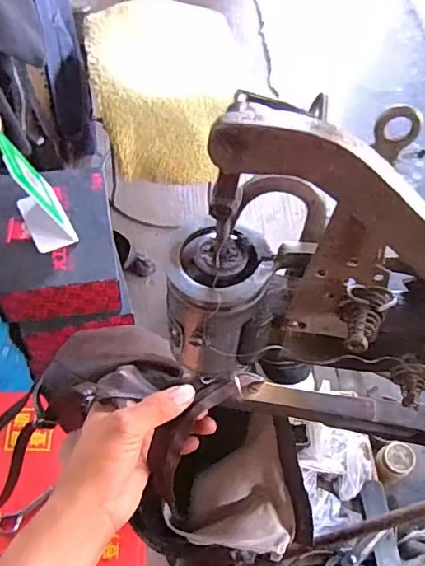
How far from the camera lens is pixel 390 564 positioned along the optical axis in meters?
0.629

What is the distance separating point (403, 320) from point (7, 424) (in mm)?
529

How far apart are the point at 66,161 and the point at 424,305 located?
2.514 ft

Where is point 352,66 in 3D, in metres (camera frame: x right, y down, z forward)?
(0.314, -0.474, 1.276)

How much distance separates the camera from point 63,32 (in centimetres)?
82.9

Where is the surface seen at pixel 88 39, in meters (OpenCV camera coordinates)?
(-0.195, -0.366, 0.857)

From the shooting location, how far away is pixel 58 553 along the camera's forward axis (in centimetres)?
31.2

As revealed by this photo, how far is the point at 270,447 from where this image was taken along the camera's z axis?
1.481ft

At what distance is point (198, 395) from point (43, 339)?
1.273 ft

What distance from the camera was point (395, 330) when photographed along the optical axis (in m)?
0.297

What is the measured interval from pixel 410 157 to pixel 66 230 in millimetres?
740

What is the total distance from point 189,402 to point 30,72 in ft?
2.039

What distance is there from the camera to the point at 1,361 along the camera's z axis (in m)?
0.670

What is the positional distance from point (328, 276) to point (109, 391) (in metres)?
0.196

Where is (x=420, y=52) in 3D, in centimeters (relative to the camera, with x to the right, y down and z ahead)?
(48.1, -51.7, 131.8)

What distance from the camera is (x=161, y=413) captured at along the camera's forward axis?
36.9cm

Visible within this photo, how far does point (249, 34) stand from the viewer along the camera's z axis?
1264 mm

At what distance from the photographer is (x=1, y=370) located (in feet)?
2.194
